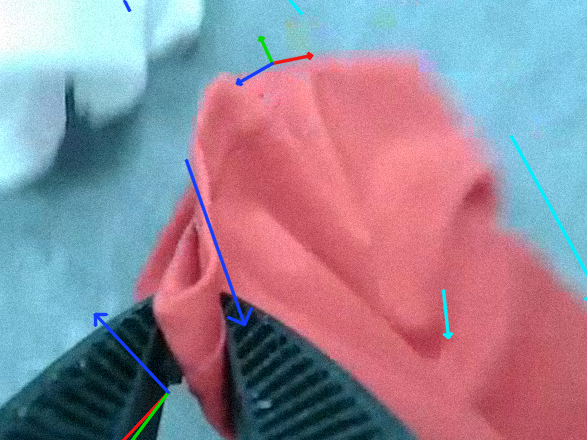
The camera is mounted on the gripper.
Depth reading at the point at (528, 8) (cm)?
Roughly 27.5cm.
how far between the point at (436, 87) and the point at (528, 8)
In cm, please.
Roughly 5.5cm.
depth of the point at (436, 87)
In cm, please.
Roughly 26.2cm.
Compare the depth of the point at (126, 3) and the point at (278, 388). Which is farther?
The point at (126, 3).
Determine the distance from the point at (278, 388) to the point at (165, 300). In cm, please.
Roughly 2.9cm.
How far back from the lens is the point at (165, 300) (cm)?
Roughly 11.7cm.
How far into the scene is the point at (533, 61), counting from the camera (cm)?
Roughly 27.6cm.
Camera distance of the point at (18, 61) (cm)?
Roughly 16.1cm.
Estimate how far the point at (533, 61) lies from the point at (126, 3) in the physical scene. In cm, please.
Roughly 17.9cm.
